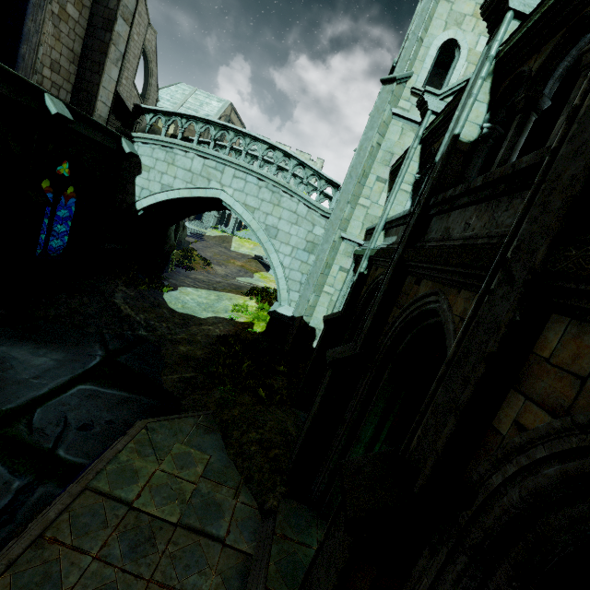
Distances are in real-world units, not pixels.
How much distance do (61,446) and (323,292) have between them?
899cm

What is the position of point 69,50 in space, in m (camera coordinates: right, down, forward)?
(-8.38, -9.10, 10.97)

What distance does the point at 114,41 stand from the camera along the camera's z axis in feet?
37.4

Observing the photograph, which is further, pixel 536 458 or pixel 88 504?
pixel 88 504

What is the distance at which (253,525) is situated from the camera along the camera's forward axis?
5164 mm

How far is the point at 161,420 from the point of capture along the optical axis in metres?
6.71

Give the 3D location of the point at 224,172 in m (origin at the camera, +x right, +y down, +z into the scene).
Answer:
(-2.83, -4.89, 11.82)

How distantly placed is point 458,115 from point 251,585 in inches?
316

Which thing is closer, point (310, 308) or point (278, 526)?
point (278, 526)

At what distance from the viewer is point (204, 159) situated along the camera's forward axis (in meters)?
11.8

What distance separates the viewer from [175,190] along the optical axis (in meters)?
12.0

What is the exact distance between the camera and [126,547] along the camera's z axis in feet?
13.8

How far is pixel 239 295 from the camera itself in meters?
18.2

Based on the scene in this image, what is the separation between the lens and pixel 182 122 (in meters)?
11.8

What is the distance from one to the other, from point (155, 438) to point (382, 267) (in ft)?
20.7

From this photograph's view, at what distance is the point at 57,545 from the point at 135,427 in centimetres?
250

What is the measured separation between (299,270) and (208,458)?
7.73m

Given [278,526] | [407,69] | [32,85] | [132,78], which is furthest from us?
[132,78]

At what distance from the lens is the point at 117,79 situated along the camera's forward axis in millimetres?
12164

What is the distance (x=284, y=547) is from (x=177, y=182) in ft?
39.9

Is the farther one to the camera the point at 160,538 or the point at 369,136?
the point at 369,136

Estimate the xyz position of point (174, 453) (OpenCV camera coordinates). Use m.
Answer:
(-2.44, 3.20, 5.98)

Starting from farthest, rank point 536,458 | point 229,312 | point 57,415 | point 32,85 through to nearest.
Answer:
point 229,312 → point 32,85 → point 57,415 → point 536,458
